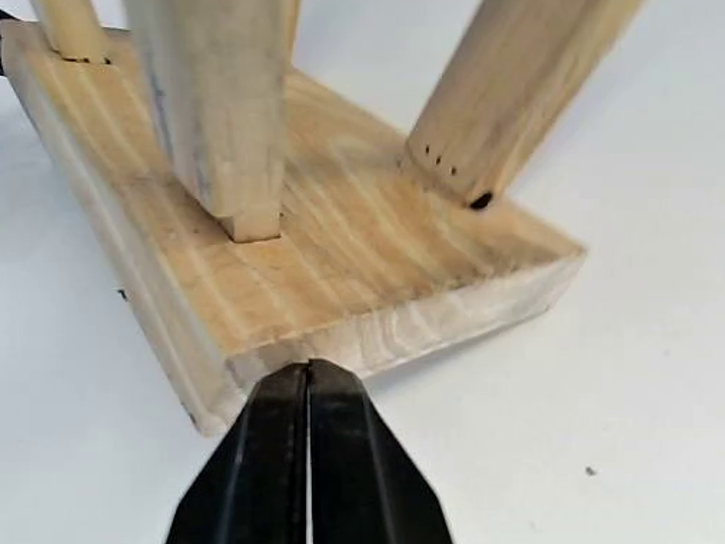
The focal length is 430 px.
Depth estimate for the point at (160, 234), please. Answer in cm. 11 cm.
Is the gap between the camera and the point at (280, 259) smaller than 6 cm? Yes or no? No.
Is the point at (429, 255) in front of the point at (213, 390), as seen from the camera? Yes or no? No.
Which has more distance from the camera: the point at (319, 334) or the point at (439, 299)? The point at (439, 299).
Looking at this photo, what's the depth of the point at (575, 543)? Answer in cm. 11 cm.
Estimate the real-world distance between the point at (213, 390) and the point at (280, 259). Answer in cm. 4 cm.
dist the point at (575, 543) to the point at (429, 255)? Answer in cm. 9 cm.
